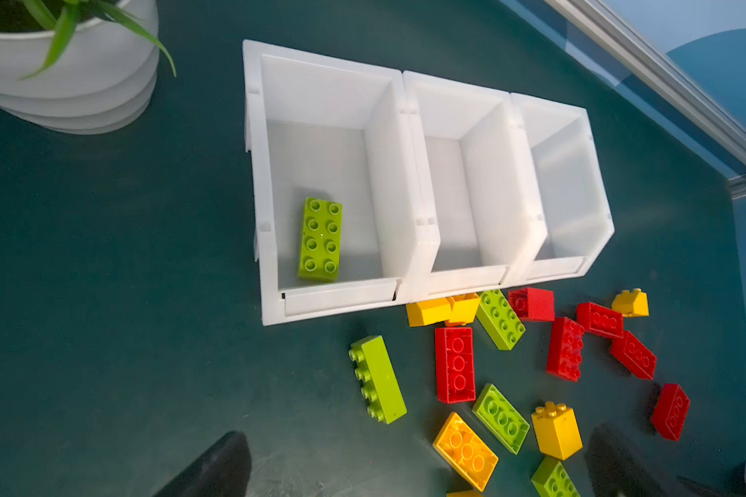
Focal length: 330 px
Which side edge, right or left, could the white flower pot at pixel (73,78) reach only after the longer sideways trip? Right
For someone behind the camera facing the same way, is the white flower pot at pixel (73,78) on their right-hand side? No
